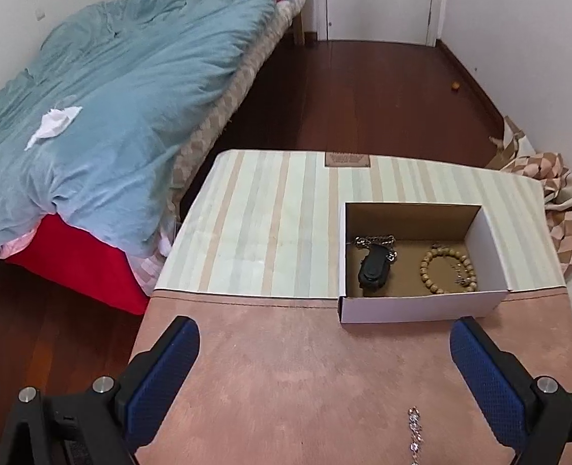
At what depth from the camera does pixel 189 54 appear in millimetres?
607

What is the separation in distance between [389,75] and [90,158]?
176.0 centimetres

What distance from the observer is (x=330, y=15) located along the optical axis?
6.308 ft

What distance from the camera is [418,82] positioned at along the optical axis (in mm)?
1565

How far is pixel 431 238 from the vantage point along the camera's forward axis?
1.246ft

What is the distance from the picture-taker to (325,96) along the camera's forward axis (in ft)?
4.967

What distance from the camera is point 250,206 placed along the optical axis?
18.16 inches

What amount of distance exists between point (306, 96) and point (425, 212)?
1.373m

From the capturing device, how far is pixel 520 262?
1.125 ft

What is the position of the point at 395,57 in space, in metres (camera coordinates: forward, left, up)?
(1.827, -0.729, 1.223)

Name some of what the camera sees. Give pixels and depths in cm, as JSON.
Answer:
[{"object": "table", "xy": [269, 372], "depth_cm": 31.2}, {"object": "black fob", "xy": [372, 268], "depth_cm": 31.1}]

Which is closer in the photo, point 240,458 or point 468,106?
point 240,458

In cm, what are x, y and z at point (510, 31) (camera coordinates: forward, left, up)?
(92.7, -100.0, 93.7)

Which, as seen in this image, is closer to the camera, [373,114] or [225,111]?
[225,111]

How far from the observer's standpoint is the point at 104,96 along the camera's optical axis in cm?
44.0

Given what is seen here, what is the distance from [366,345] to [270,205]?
0.240 metres

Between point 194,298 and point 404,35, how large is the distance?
2468 mm

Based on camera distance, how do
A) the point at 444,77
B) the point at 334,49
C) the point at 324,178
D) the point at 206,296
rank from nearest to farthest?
the point at 206,296 < the point at 324,178 < the point at 444,77 < the point at 334,49
